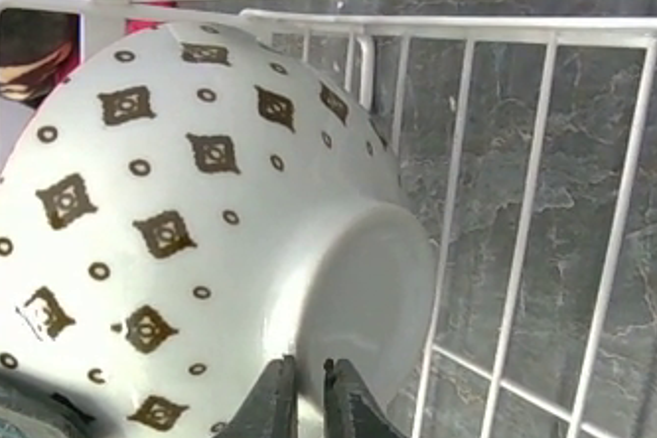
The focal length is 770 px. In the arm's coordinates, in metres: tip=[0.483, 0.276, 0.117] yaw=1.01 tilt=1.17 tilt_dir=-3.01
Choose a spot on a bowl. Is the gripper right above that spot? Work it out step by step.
Bowl: at (200, 219)
Spot straight below the gripper: (639, 336)
Offset right in the image ≈ -0.009 m
Offset up in the image ≈ 0.032 m
Image right, in the arm's axes = (cos(yaw), sin(yaw)) = (cos(1.01), sin(1.01)) = (0.532, 0.847)
Image up, in the arm's axes = (-sin(yaw), cos(yaw)) = (-0.847, 0.532)
Move = offset right × image right + offset up × image up = -0.009 × (0.532, 0.847) + 0.032 × (-0.847, 0.532) = (-0.032, 0.009) m
Target = tip + move = (0.483, 0.276) + (-0.032, 0.009) = (0.451, 0.285) m
Distance to move = √((-0.032)² + 0.009²) = 0.033 m
Lined up (within 0.02 m)? 0.033 ≥ 0.02, so no
